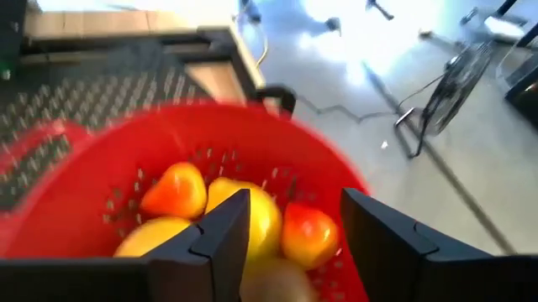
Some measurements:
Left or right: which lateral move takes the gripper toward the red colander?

Left.

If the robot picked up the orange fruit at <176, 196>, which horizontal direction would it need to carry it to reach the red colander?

Left.

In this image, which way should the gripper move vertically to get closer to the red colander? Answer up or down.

Down.

